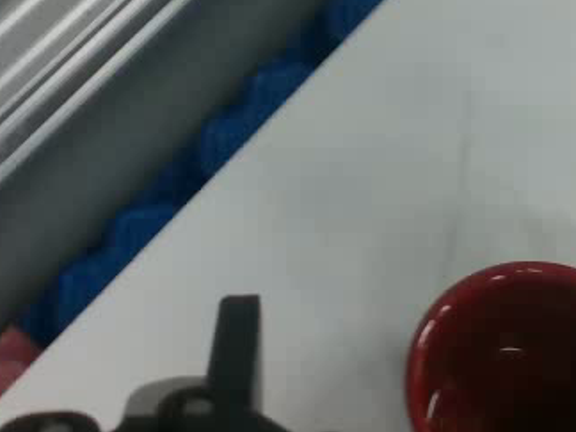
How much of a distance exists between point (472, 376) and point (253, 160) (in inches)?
6.29

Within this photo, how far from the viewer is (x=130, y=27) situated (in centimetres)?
58.2

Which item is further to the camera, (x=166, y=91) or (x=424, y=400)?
(x=166, y=91)

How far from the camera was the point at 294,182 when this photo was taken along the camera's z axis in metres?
0.554

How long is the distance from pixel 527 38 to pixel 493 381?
196 mm

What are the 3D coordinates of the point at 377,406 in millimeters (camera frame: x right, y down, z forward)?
(42, 88, 505)

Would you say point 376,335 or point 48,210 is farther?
point 48,210

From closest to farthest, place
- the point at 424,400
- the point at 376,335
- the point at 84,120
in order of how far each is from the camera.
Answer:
the point at 424,400 < the point at 376,335 < the point at 84,120

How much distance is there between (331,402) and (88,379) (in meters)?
0.116

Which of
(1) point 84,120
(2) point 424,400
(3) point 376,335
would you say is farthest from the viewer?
(1) point 84,120

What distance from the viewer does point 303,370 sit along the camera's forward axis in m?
0.514

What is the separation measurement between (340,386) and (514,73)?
0.193 m

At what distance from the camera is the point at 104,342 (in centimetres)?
52.7

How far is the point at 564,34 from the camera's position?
577 mm

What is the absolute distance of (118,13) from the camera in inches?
22.60

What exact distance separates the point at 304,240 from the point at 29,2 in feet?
0.623

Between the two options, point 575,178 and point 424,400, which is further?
point 575,178

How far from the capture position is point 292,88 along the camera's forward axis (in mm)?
661

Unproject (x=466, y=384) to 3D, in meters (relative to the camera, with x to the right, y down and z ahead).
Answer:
(0.080, 0.075, 0.488)

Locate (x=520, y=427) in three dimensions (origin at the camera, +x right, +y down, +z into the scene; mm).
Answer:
(103, 93, 484)

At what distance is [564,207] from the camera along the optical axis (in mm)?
536

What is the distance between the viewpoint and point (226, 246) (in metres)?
0.542

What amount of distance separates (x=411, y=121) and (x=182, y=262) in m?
0.140
